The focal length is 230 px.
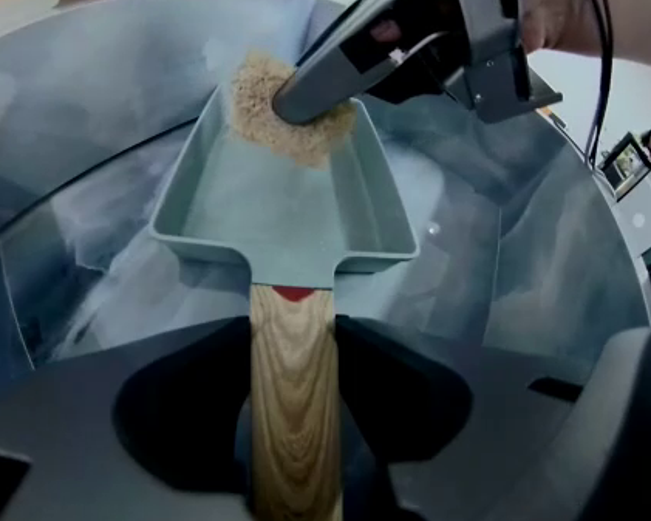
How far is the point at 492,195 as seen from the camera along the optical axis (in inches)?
10.35

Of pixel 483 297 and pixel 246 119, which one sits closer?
pixel 246 119

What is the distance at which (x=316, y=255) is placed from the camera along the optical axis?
12.4 centimetres

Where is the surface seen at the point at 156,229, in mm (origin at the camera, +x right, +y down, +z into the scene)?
(-93, -14, 108)

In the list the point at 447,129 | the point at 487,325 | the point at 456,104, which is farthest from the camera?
the point at 447,129

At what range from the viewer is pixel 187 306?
12.9 cm

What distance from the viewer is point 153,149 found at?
0.547 feet

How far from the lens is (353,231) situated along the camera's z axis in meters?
0.188

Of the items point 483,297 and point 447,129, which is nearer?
point 483,297

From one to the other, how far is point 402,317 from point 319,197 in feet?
0.376

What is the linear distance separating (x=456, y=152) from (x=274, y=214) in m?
0.232

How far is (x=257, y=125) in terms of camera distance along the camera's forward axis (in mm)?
133

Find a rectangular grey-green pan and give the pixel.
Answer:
(288,200)

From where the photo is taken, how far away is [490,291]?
0.659ft

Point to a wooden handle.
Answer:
(294, 432)

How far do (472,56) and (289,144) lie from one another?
0.119 metres

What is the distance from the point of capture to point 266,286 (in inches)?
4.27

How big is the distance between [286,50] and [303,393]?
1.115 feet

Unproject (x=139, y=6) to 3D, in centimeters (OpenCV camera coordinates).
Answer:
(-12.2, -16.6, 6.6)
